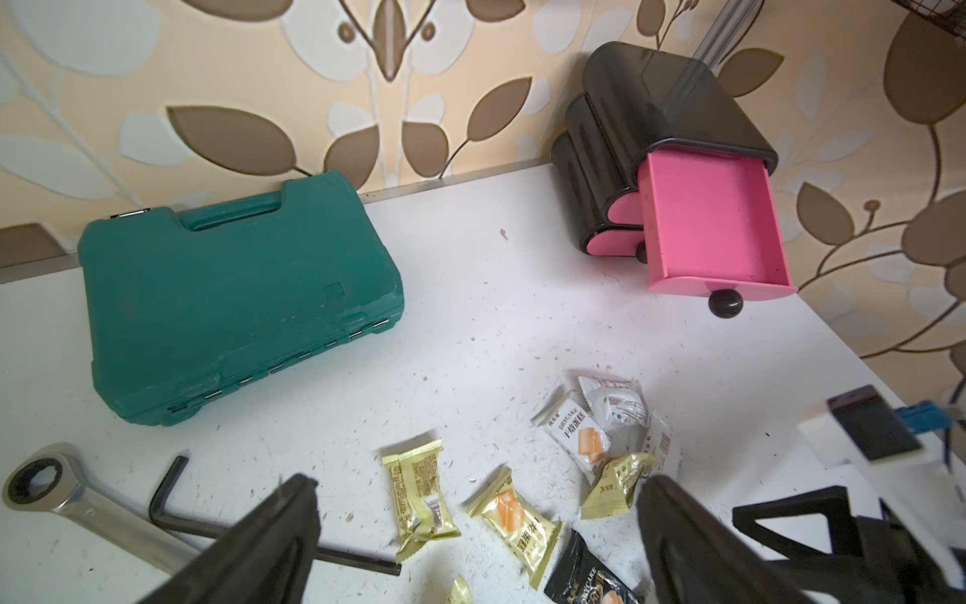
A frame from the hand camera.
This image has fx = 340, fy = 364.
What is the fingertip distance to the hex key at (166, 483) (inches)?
I'd put it at 12.2 inches.
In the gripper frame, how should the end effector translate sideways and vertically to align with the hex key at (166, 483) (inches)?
The gripper should go 9.7 inches to the left and 5.9 inches down.
